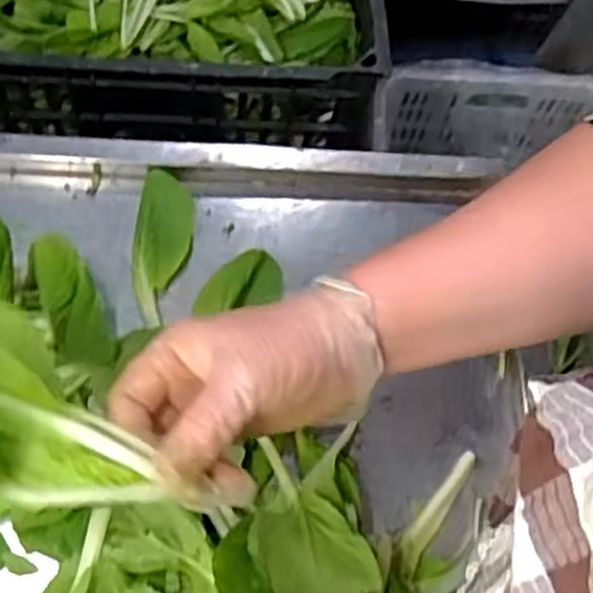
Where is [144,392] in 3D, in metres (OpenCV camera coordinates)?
(-0.072, 0.046, 0.372)

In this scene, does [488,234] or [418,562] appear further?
[418,562]

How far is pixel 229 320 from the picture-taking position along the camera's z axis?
38.2 centimetres

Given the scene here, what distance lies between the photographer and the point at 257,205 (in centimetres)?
60.6

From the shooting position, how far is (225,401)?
1.153 feet

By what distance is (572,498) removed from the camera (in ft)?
0.921

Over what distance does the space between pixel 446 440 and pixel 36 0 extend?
1.978 ft

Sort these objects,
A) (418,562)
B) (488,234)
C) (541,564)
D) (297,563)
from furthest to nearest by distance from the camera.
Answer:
(418,562), (297,563), (488,234), (541,564)

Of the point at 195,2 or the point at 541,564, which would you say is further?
the point at 195,2

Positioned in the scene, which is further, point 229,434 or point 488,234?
point 488,234

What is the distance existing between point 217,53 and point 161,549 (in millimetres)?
539

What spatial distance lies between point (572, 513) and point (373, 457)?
26.9 cm

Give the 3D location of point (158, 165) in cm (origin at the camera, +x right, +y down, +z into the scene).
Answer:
(-10.3, -9.6, 59.9)

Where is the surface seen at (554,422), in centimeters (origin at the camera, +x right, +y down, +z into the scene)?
(8.9, 4.5, 28.4)

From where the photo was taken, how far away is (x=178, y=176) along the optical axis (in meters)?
0.604

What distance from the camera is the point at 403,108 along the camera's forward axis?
131.7 centimetres

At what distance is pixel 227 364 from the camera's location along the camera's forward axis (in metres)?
0.362

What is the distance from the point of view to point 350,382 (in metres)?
0.389

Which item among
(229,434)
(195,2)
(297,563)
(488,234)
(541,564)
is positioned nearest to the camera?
(541,564)

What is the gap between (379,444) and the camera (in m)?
0.548

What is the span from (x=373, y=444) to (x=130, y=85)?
1.481 ft

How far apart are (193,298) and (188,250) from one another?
0.117ft

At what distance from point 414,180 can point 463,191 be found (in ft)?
0.124
